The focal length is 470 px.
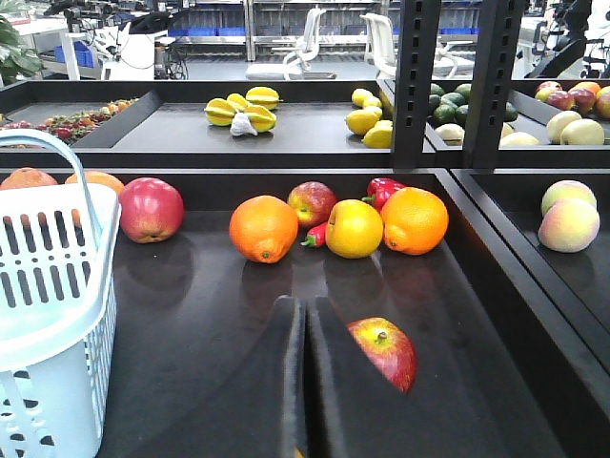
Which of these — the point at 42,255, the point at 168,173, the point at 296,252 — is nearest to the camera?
the point at 42,255

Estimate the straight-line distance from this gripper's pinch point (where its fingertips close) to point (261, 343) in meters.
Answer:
0.031

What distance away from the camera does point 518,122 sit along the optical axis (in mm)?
1346

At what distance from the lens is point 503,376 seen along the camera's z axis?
47.0cm

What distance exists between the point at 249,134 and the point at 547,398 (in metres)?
0.943

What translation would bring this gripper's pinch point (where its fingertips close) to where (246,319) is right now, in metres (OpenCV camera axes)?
(-0.072, 0.094, 0.432)

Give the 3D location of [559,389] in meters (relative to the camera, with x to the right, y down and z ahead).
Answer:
(0.213, 0.149, 0.403)

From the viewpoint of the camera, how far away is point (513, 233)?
60.5cm

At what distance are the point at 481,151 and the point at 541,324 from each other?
0.436m

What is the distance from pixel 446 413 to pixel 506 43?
0.571 meters

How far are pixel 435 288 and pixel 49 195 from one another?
46.5 centimetres

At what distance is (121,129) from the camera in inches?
47.40

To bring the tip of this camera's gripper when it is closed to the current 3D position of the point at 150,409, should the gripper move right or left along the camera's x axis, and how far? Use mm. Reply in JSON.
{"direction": "left", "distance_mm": 145}

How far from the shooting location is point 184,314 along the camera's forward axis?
1.842 feet

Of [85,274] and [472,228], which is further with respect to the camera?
[472,228]

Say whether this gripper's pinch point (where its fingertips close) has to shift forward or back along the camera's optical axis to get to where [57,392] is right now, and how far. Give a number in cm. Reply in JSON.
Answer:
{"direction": "forward", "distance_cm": 20.5}

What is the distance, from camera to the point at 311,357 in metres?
0.097

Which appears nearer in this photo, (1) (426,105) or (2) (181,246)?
(2) (181,246)

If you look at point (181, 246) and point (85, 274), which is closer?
point (85, 274)

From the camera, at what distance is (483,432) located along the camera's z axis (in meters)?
0.411

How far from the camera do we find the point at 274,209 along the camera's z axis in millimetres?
643

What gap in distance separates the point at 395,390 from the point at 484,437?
1.292 feet

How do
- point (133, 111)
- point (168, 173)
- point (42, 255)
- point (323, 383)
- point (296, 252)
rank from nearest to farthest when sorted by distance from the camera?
point (323, 383), point (42, 255), point (296, 252), point (168, 173), point (133, 111)

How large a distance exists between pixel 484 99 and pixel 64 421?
28.34 inches

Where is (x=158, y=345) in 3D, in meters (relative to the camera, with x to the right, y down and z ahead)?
(-0.162, 0.143, 0.511)

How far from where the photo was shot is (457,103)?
1.349 metres

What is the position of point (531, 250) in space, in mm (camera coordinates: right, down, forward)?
(265, 44, 564)
